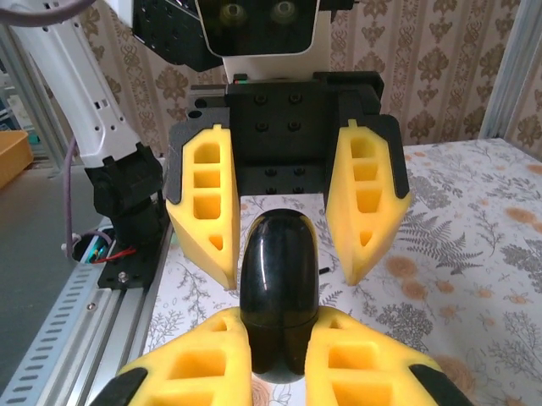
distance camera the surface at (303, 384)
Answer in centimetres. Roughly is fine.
Roughly 6 cm
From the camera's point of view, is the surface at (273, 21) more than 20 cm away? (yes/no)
No
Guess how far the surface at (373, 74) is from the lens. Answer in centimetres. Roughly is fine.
Roughly 16 cm
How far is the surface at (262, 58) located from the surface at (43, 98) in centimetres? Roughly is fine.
Roughly 69 cm
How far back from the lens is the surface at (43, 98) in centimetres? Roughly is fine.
Roughly 66 cm
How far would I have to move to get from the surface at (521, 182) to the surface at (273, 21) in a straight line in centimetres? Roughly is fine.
Roughly 65 cm
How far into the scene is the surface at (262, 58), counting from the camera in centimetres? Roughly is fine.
Roughly 16 cm
